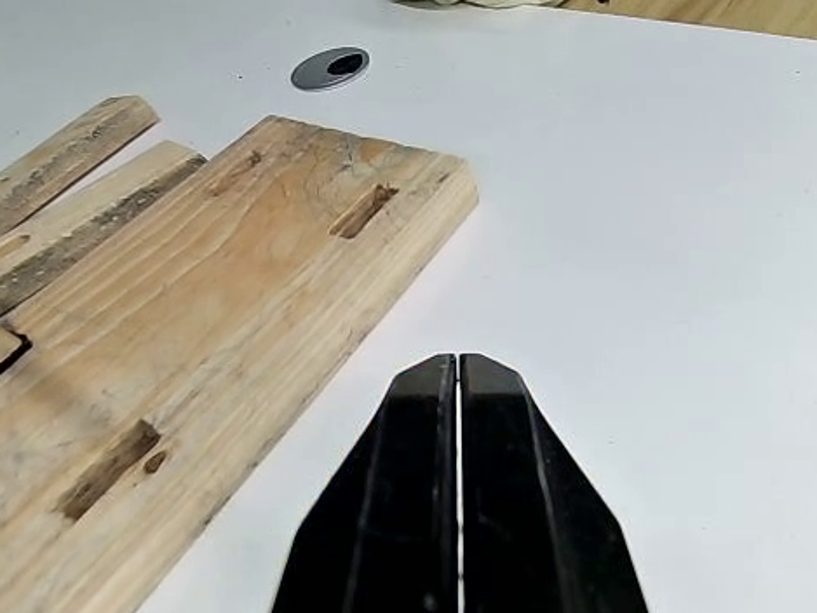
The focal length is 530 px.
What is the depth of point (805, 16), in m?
0.341
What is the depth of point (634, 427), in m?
0.182
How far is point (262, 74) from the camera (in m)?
0.402
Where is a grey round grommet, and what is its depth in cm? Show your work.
Location: (338, 65)
Edge pixels: (293, 81), (368, 56)
Span in the image = sqrt((368 - 293)^2 + (81 - 56)^2) = 79 px
Physical span ≈ 5.7 cm
Depth = focal length * physical span / span in the image = 530 * 5.7 / 79 = 38.2 cm
